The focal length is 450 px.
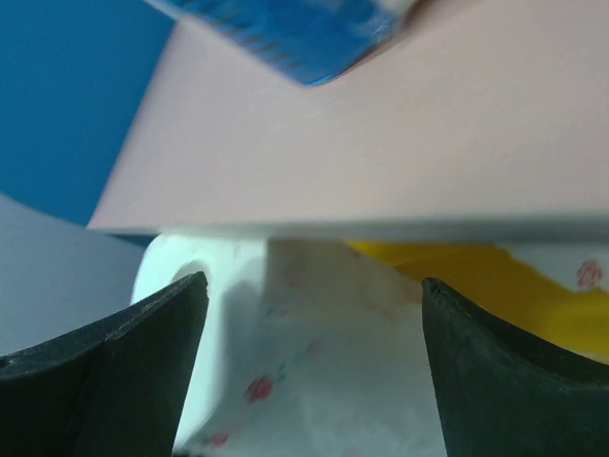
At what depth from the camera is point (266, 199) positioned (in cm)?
11.7

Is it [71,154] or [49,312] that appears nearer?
[71,154]

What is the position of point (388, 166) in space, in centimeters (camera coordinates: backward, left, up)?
(-8.0, -1.5, 1.1)

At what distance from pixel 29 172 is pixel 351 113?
329mm

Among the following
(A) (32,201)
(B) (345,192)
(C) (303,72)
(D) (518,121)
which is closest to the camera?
(D) (518,121)

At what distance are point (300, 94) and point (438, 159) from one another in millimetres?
62

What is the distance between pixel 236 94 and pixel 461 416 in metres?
0.132

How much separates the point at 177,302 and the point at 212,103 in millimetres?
102

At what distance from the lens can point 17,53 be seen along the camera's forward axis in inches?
13.42

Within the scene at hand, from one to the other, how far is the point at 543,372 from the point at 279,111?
0.095 m

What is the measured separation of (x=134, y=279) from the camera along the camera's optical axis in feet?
2.678

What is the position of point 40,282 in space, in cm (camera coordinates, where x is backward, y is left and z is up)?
(-73.4, 42.3, -8.8)

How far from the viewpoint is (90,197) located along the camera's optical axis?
0.366 meters

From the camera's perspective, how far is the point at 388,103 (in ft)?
0.284

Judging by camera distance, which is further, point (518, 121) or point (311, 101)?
point (311, 101)

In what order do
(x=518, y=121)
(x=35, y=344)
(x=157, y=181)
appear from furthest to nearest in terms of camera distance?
(x=35, y=344), (x=157, y=181), (x=518, y=121)

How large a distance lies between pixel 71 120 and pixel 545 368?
37.9 centimetres

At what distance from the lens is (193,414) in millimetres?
144

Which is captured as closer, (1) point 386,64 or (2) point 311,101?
(1) point 386,64

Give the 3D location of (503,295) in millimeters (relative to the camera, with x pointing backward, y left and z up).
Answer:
(-187, -86, -29)

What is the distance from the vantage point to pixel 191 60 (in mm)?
274

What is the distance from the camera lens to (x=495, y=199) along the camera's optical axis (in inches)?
2.32

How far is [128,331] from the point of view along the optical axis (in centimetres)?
9.7
